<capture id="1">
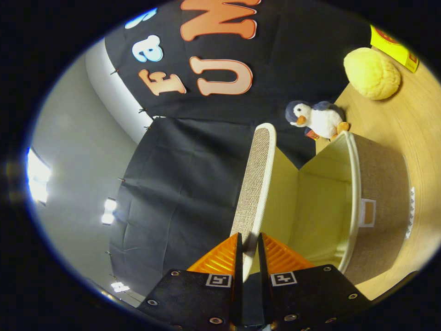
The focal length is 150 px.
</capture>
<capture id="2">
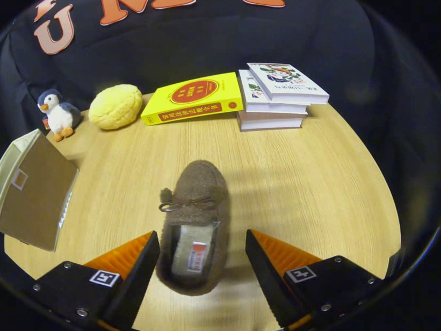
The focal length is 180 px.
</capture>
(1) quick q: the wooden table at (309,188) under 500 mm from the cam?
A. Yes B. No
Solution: A
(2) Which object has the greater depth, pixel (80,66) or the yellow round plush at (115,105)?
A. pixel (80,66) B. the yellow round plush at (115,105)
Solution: A
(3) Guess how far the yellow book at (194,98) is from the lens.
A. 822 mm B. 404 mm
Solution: B
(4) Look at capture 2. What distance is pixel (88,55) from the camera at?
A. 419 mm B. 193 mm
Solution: A
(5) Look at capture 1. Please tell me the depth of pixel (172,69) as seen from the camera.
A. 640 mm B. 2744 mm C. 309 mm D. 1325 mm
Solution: A
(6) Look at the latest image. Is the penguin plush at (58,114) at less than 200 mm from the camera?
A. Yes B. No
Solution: B
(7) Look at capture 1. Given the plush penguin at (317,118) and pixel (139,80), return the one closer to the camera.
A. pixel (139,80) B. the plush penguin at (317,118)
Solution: B
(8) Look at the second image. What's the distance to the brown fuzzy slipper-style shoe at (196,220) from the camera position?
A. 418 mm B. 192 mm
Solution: B
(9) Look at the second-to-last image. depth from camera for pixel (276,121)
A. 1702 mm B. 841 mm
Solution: B
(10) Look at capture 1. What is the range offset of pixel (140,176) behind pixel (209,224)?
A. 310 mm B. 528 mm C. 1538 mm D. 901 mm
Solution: A
